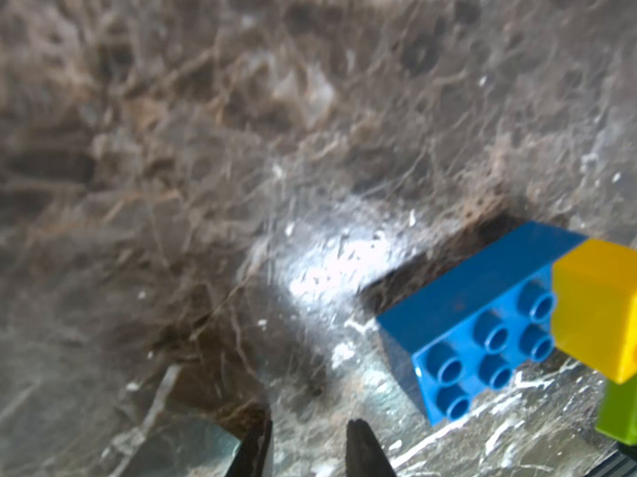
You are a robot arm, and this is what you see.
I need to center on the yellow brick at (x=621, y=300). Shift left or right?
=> That's right.
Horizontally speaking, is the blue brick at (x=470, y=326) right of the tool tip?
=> Yes.
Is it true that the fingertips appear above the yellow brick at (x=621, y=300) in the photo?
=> No.
